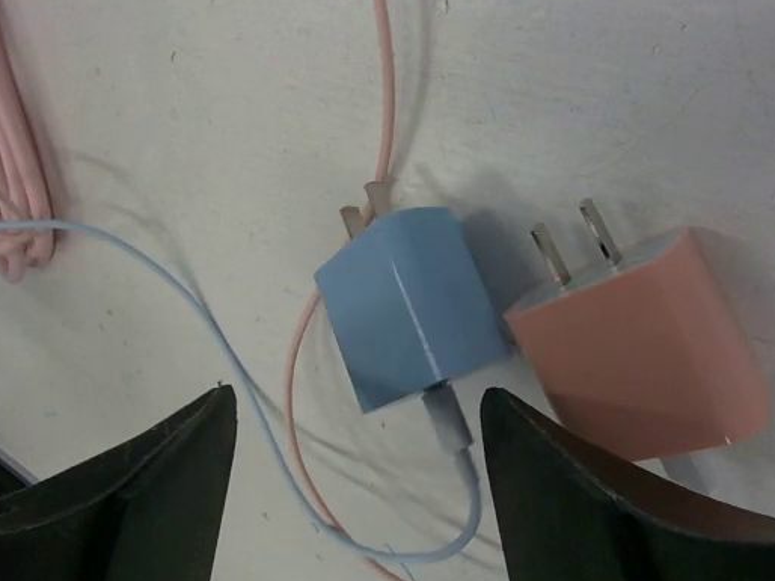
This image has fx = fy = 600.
### If this photo were flipped horizontally, would the pink charger located at (638, 352) appear on the left or right side of the gripper?
Options: left | right
left

### Trimming one side off the image so that the pink charger located at (638, 352) is cut out, which side goes, the left or right?
Options: right | left
right

